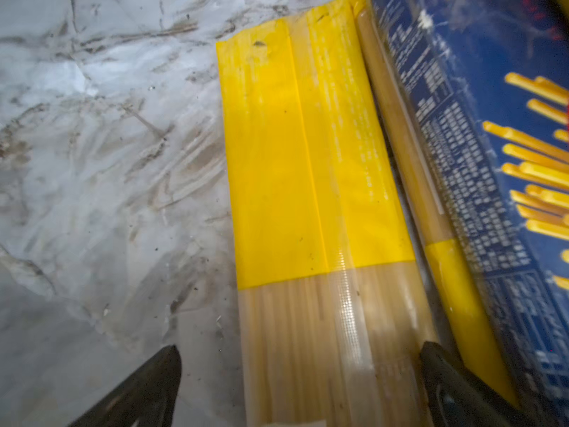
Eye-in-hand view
From the camera's viewpoint, should the blue Barilla pack near (482,184) be moved right or left to close the sideways gap to the yellow pack near (298,166)? Left
If something is placed just right of the yellow pack near (298,166) in the picture, is it on the side of the yellow pack near (298,166) that faces the blue Barilla pack near (482,184)? Yes
